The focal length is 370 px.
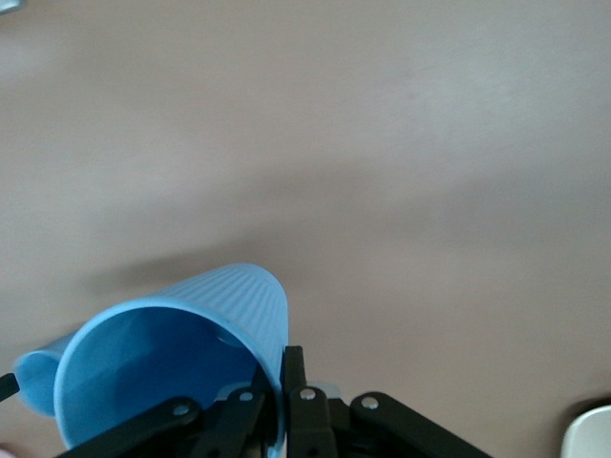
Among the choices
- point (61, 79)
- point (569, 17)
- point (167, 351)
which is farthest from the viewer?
point (61, 79)

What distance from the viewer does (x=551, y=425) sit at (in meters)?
0.433

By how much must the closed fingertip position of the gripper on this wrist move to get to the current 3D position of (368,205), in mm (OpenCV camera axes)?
(78, -87, 242)

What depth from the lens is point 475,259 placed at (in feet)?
1.317

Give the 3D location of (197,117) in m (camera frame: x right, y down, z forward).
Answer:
(-0.123, -0.126, 0.410)

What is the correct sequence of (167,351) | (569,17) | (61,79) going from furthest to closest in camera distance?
(61,79)
(569,17)
(167,351)

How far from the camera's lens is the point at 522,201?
0.381m

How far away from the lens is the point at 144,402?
0.171m

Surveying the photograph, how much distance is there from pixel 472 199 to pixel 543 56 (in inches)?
5.83

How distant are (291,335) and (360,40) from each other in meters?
0.340

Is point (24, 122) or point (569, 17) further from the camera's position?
point (24, 122)

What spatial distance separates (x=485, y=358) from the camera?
16.79 inches

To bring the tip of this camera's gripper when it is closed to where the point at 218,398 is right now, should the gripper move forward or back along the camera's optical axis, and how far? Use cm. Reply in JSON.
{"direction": "back", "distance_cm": 3.9}

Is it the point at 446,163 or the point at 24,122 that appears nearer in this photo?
the point at 446,163

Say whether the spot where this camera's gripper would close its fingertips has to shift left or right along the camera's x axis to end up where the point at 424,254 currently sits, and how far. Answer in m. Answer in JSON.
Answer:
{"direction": "right", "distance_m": 0.140}

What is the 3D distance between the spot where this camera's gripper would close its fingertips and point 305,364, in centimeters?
32.0

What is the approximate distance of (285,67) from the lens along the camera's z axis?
0.384m

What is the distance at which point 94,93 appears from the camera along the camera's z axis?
1.380ft

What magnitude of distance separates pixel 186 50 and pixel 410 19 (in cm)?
23.3

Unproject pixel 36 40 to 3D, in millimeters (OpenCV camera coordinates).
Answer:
(-306, -215, 414)

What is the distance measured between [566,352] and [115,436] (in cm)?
47.1

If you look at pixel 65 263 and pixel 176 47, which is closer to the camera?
pixel 176 47

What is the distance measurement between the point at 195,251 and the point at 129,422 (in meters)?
0.357

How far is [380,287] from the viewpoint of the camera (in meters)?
0.426

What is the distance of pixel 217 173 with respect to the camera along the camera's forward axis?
1.385 ft

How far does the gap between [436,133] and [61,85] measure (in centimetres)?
42.5

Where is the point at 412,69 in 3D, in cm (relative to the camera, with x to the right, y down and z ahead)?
(10.5, -16.1, 36.7)
